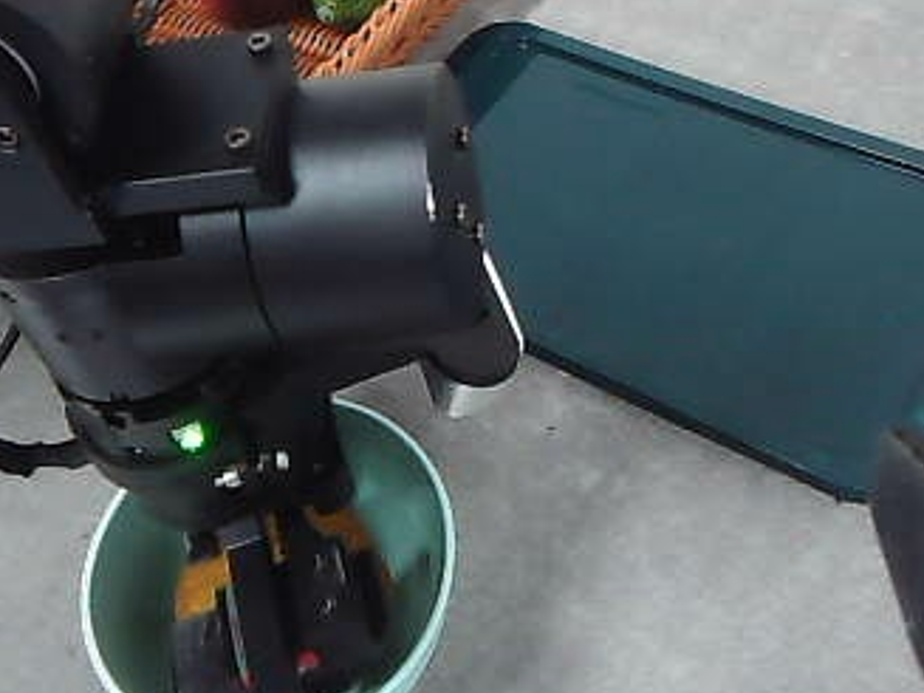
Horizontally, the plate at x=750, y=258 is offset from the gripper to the right.
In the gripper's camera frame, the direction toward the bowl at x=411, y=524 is down.
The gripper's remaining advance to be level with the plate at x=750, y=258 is fourteen inches.
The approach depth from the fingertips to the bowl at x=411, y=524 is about ten inches.
